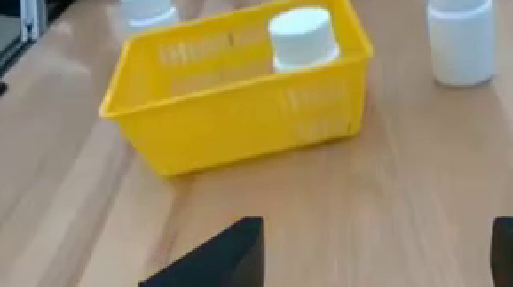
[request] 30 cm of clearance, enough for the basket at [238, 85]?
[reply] Yes.
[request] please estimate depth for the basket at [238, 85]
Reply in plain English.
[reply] The camera sees the basket at [238, 85] at a depth of 31 cm.
